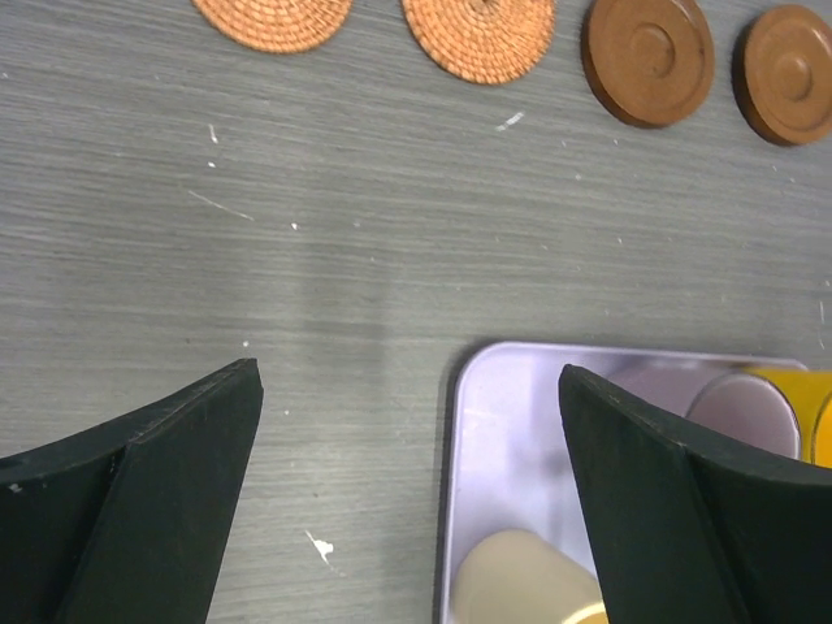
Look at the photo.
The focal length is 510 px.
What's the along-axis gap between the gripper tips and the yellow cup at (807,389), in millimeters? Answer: 81 mm
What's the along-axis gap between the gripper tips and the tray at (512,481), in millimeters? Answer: 44 mm
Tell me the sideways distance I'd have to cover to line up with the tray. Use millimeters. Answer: Right: 64 mm
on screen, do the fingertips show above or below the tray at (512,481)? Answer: Above
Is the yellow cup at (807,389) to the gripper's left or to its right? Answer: Right
